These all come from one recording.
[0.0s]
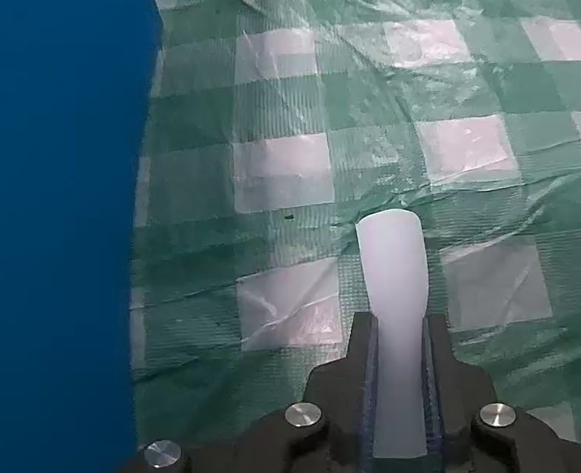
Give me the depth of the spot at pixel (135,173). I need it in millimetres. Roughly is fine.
Roughly 168 mm from the viewpoint.
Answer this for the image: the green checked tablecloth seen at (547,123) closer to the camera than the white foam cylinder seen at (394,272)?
no
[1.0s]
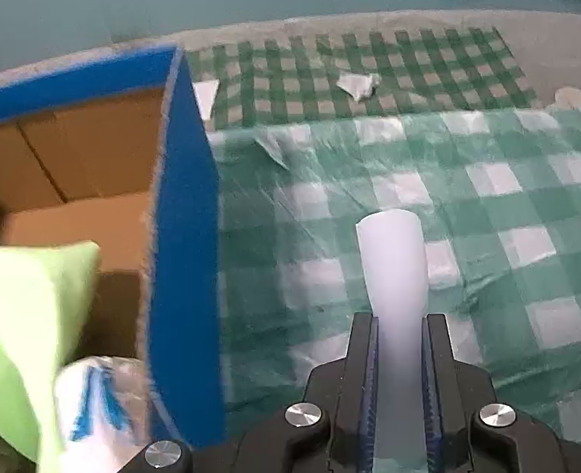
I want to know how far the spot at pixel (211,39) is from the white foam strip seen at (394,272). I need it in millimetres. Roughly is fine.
I'd say 974 mm.
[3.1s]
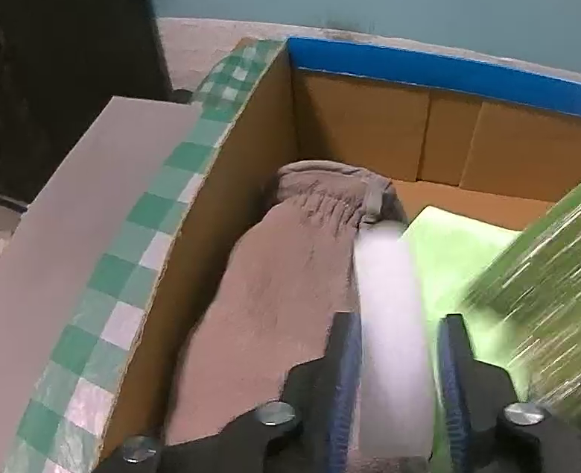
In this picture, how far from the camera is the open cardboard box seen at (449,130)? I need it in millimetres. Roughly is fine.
The depth is 286 mm.
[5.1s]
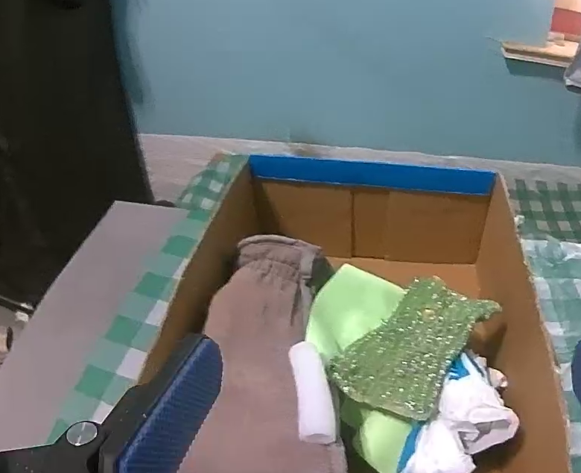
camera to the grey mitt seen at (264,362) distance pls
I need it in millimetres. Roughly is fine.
279 mm from the camera.
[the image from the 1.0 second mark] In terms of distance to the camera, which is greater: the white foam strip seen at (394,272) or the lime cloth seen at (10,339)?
The lime cloth, it's more distant.
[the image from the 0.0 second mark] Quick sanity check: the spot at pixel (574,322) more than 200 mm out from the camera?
no
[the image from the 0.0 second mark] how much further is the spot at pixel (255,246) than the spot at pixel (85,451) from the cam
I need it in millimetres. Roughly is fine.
It's 56 mm deeper.
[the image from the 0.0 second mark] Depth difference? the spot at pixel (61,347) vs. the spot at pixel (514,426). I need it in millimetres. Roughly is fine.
The spot at pixel (61,347) is farther by 30 mm.
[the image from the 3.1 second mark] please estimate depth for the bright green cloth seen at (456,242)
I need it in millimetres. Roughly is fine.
Looks like 216 mm.
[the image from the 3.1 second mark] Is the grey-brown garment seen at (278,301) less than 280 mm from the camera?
yes
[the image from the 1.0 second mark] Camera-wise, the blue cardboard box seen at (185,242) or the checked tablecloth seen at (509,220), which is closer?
The closer one is the blue cardboard box.
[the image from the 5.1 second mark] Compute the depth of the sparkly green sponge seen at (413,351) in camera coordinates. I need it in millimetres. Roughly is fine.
The camera is 278 mm from the sparkly green sponge seen at (413,351).
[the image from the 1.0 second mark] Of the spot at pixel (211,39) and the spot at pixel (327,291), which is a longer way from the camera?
The spot at pixel (211,39) is farther.
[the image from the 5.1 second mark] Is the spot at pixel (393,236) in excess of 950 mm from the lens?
no
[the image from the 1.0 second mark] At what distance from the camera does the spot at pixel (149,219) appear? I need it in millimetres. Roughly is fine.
Its depth is about 157 mm.
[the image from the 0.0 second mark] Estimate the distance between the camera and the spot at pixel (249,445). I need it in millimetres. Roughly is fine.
Depth: 73 mm.
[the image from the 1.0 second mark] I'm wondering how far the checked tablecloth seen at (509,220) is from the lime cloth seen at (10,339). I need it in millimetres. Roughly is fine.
Somewhere around 311 mm.
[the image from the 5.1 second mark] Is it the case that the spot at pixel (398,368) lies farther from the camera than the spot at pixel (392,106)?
no
